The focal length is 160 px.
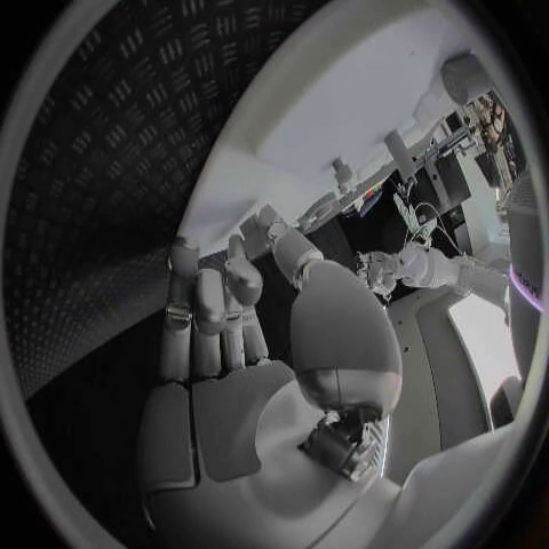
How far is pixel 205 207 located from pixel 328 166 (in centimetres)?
9.3

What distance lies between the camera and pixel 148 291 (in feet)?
0.434

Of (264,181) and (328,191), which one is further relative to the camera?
(328,191)

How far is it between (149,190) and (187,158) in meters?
0.022

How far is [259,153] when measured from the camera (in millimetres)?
54

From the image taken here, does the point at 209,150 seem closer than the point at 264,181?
Yes

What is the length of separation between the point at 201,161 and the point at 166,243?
0.059m

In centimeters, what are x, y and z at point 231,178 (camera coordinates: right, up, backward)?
(-2.2, 4.3, -7.9)

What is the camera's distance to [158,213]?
2.80 inches

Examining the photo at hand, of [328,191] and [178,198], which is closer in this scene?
[178,198]

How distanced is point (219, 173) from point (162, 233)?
0.173 ft

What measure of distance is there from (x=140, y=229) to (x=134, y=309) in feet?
0.403

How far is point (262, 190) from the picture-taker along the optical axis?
0.110m

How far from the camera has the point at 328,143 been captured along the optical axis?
0.236ft

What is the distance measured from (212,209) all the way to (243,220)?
0.046 m

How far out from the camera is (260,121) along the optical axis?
0.047 metres

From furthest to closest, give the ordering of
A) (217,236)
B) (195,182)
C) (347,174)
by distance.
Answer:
(217,236) → (347,174) → (195,182)

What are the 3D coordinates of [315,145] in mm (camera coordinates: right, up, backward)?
(23, 54, -68)

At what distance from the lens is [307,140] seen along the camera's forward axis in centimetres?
6.1

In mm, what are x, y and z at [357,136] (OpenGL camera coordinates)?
(59, 75, -79)

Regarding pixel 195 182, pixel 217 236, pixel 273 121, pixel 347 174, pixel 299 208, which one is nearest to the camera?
pixel 273 121

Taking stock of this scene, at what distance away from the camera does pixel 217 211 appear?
3.87 inches

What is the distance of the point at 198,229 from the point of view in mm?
102
